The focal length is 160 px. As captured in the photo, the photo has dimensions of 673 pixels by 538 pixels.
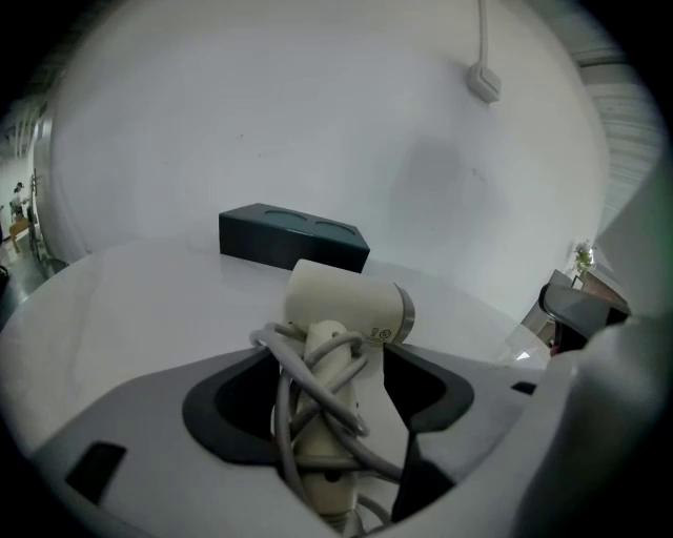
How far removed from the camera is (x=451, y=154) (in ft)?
0.92

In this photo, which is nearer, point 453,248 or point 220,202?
point 220,202

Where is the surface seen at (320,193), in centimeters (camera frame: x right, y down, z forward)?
(-3.5, -16.6, 32.8)

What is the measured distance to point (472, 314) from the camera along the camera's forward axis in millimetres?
322

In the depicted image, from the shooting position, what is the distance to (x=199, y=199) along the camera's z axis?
310 millimetres

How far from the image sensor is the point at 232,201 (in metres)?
0.32

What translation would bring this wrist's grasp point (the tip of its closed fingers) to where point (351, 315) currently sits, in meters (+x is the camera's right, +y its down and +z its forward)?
(0.004, -0.018, 0.007)

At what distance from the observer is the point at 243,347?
129 mm

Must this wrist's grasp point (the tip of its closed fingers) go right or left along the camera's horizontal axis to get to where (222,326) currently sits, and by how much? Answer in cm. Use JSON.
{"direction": "left", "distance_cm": 12.6}

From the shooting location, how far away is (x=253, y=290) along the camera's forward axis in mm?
196

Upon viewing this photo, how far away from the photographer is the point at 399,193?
1.086 ft

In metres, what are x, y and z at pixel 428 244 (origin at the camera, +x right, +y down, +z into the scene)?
(0.248, -0.067, 0.390)

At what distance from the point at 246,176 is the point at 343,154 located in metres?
0.22

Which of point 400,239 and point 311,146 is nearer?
point 311,146

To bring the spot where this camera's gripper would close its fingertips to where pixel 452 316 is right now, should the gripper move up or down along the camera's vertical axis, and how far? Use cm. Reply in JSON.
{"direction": "down", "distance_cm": 4.8}

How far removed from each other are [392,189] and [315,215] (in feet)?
0.61

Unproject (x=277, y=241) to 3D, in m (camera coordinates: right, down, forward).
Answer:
(-0.089, -0.042, 0.228)

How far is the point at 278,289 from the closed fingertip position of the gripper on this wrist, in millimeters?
138

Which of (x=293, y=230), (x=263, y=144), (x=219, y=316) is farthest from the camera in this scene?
(x=263, y=144)

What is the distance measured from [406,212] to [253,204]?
34.9cm

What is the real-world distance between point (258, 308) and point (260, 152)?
32.4 centimetres

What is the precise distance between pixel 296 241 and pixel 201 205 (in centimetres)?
32.4

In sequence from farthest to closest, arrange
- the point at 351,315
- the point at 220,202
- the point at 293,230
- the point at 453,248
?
the point at 453,248
the point at 220,202
the point at 293,230
the point at 351,315

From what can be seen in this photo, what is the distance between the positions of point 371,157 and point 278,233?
0.26 m

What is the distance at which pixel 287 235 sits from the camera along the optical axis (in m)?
0.23

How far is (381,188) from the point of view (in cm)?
32.5

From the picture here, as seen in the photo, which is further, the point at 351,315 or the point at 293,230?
the point at 293,230
